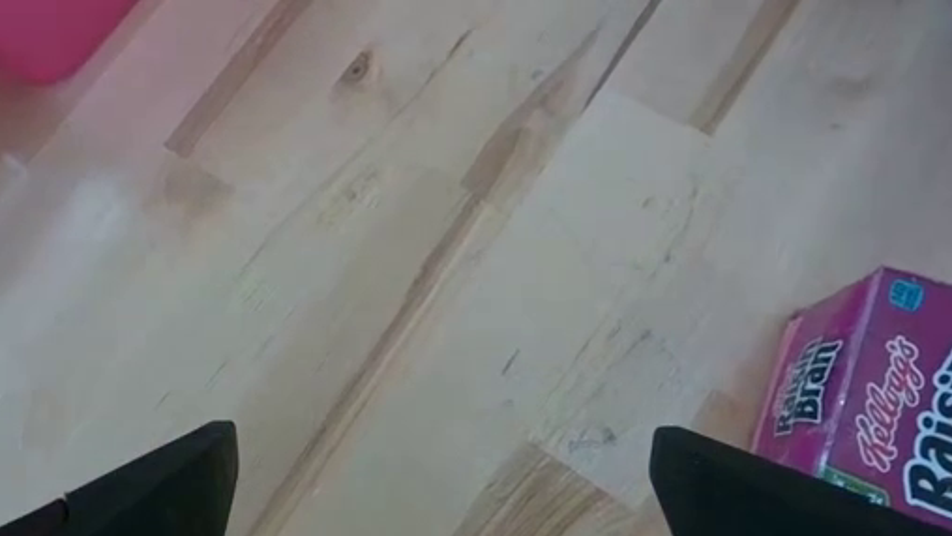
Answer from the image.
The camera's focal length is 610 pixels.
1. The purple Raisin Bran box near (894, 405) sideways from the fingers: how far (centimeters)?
right: 11.9
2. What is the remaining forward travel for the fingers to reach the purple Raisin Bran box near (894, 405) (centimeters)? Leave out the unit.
4.3
